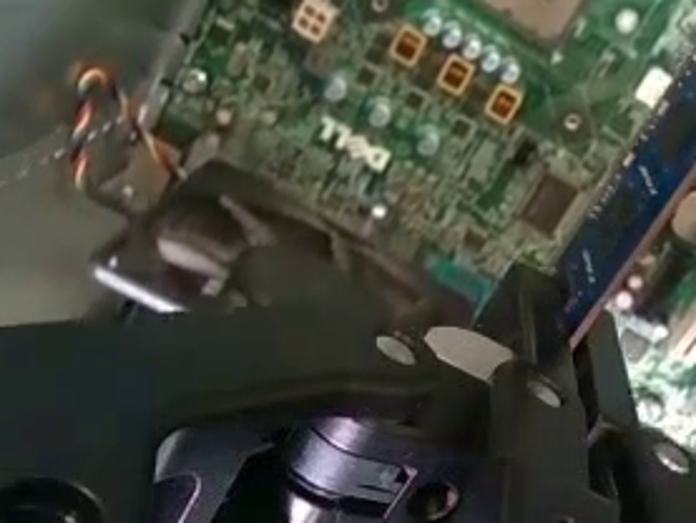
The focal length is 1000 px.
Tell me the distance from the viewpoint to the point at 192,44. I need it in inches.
about 14.2 inches

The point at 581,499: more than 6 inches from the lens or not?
no

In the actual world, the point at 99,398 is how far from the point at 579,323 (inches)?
about 3.1 inches

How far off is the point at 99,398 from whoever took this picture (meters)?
about 0.087 meters

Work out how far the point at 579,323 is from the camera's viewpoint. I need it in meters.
about 0.144 meters

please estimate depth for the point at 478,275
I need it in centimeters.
about 36.9 centimeters

